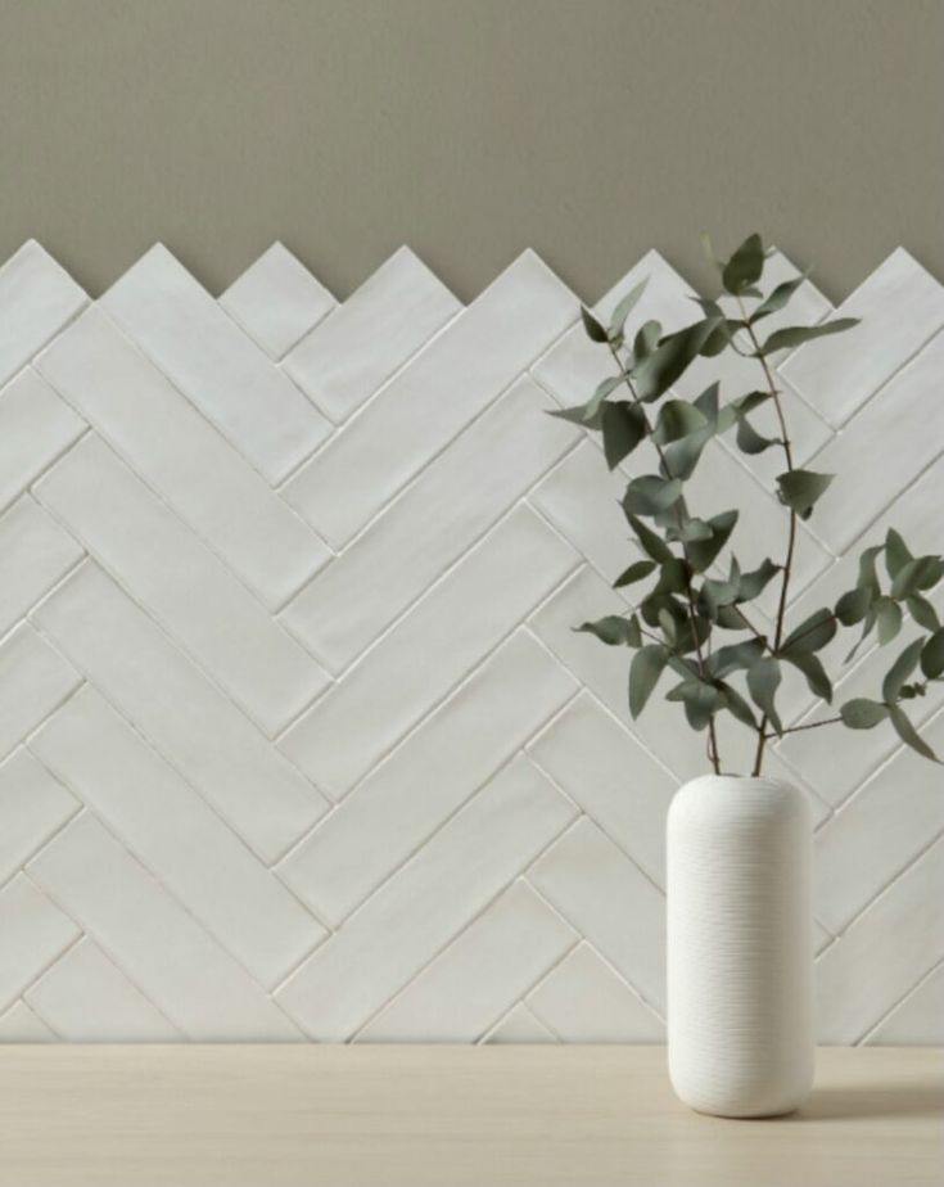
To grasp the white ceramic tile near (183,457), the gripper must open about 6.5 cm.
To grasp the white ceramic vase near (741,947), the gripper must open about 9.4 cm.
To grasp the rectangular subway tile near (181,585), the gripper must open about 6.6 cm.
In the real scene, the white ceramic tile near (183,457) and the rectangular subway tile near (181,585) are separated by 9.9 cm, point to point.
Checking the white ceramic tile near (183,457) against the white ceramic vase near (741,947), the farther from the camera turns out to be the white ceramic tile.
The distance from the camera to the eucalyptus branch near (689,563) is 142.6 cm.
